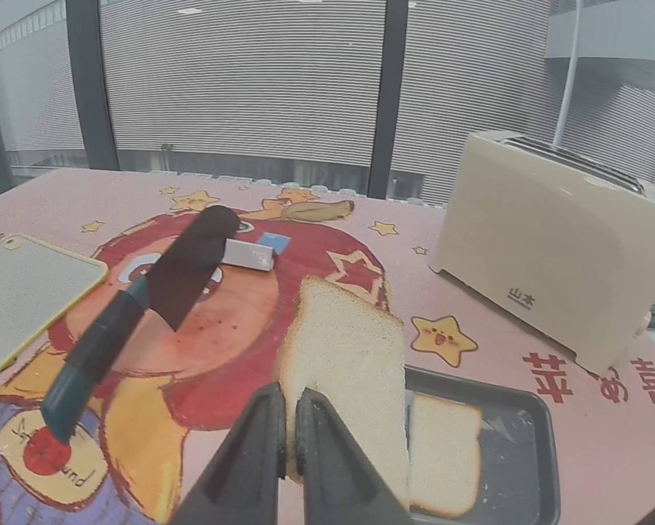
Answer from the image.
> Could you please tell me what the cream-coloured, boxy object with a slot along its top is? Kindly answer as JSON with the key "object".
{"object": "toaster"}
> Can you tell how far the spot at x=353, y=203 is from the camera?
about 505 millimetres
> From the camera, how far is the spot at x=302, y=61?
about 1037 millimetres
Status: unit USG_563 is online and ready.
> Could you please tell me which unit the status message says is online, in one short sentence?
The unit that is online is USG_563.
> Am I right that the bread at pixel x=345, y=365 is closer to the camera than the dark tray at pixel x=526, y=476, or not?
yep
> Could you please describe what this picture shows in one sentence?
A gripper holds a slice of bread over a table with a colourful cartoon design, where a cleaver, a cream toaster and a dark tray holding another slice of bread can be seen.
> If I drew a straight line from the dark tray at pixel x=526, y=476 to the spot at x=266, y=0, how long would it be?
about 1428 millimetres
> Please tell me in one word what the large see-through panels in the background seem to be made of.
Glass
